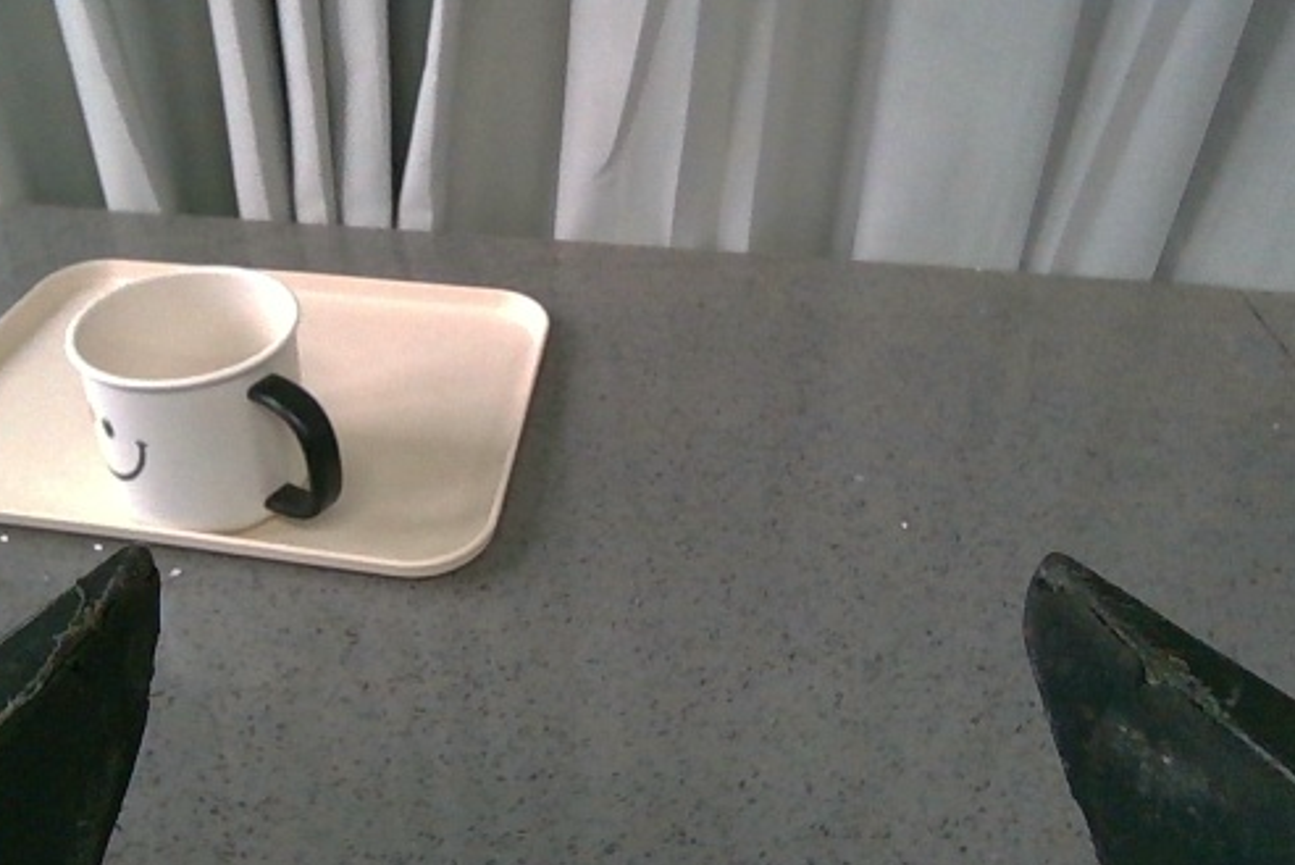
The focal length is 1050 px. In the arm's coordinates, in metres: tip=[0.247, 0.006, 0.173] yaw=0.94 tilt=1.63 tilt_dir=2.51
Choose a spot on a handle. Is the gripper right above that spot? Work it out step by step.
Handle: pixel (277, 393)
Going straight down, the gripper lands: below the picture
Error right in the picture ≈ -0.103 m
Error up in the picture ≈ 0.284 m
Picture right, in the arm's axes = (cos(yaw), sin(yaw)) = (cos(0.94), sin(0.94)) = (0.590, 0.808)
Picture up, in the arm's axes = (-sin(yaw), cos(yaw)) = (-0.808, 0.590)
Move = error right × picture right + error up × picture up = -0.103 × (0.590, 0.808) + 0.284 × (-0.808, 0.590) = (-0.290, 0.084) m
Goal = tip + move = (0.247, 0.006) + (-0.290, 0.084) = (-0.043, 0.090) m
Length of the move = √((-0.290)² + 0.084²) = 0.302 m
Lined up (within 0.02 m)? 0.302 ≥ 0.02, so no
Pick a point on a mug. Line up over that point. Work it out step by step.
Mug: pixel (206, 424)
Going straight down, the gripper lands: below the picture
Error right in the picture ≈ -0.130 m
Error up in the picture ≈ 0.275 m
Picture right, in the arm's axes = (cos(yaw), sin(yaw)) = (cos(0.94), sin(0.94)) = (0.590, 0.808)
Picture up, in the arm's axes = (-sin(yaw), cos(yaw)) = (-0.808, 0.590)
Move = error right × picture right + error up × picture up = -0.130 × (0.590, 0.808) + 0.275 × (-0.808, 0.590) = (-0.299, 0.057) m
Goal = tip + move = (0.247, 0.006) + (-0.299, 0.057) = (-0.052, 0.063) m
Length of the move = √((-0.299)² + 0.057²) = 0.304 m
Lined up before moving (within 0.02 m)? 0.304 ≥ 0.02, so no
